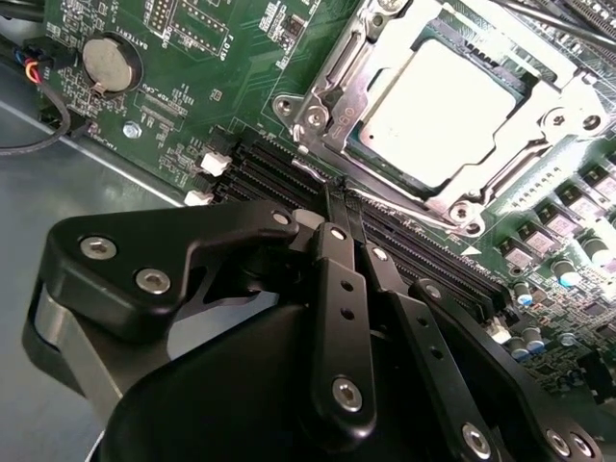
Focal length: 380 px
What gripper opening do I need for the coin cell battery located at (109, 60) (centimeters)? Return JSON.
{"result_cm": 2.3}

